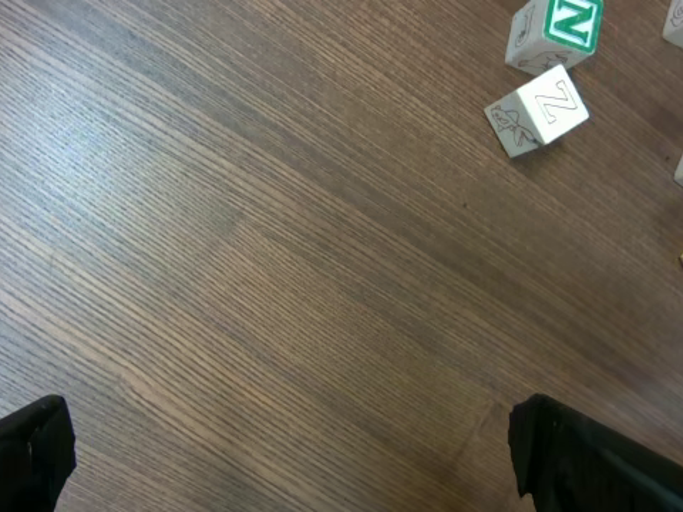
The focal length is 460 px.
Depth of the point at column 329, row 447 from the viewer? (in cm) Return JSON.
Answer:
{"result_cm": 22.8}
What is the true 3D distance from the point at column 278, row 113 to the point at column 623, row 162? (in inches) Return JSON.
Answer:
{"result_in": 8.0}
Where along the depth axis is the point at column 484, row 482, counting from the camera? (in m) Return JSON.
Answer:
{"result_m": 0.249}
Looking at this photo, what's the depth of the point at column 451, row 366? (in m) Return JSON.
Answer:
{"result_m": 0.248}
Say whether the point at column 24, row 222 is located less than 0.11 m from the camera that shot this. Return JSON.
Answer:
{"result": false}
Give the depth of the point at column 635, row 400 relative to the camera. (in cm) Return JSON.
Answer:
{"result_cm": 27.7}
